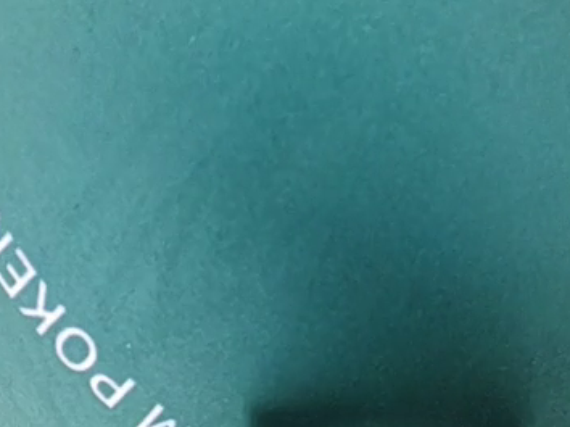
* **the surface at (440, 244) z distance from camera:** 0.09 m
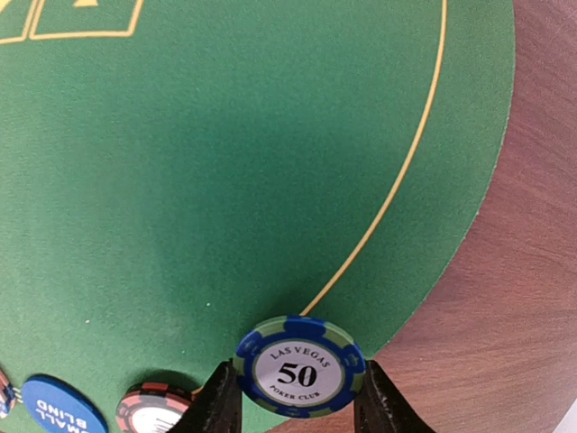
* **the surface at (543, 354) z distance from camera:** 0.14 m
